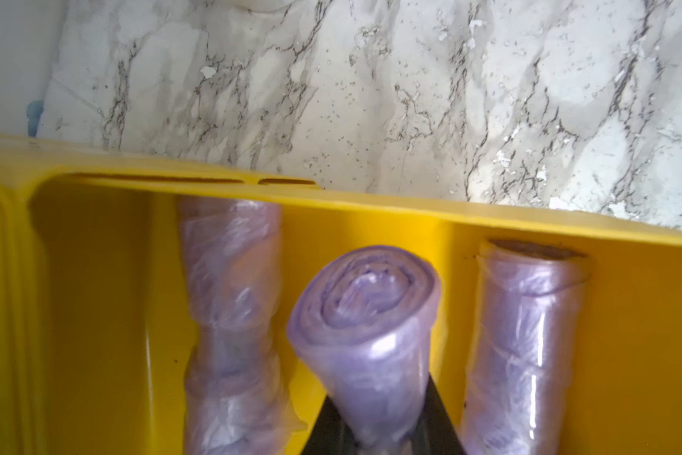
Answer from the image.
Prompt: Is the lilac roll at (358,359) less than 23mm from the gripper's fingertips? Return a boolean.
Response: False

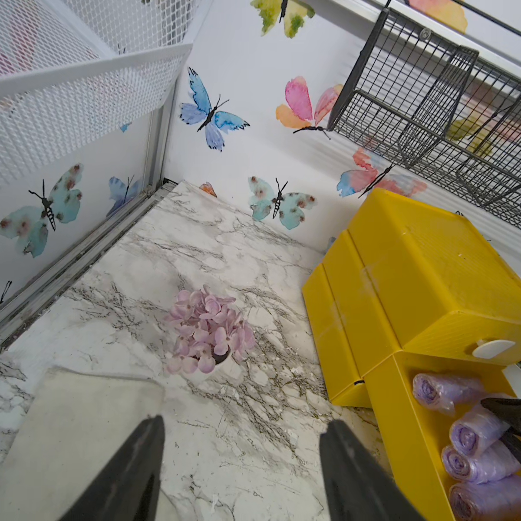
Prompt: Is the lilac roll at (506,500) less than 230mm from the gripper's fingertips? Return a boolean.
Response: False

